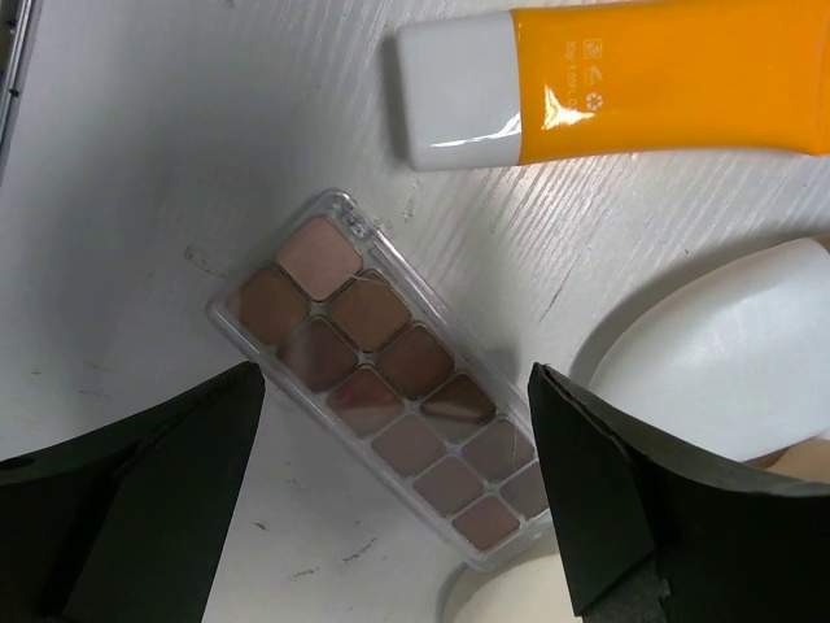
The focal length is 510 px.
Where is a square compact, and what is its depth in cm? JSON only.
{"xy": [327, 308], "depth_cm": 15.0}
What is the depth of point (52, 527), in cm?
6.5
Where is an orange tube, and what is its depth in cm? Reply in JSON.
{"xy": [629, 77], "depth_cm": 11.8}
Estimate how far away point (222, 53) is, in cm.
12.9
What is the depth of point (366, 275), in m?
0.148
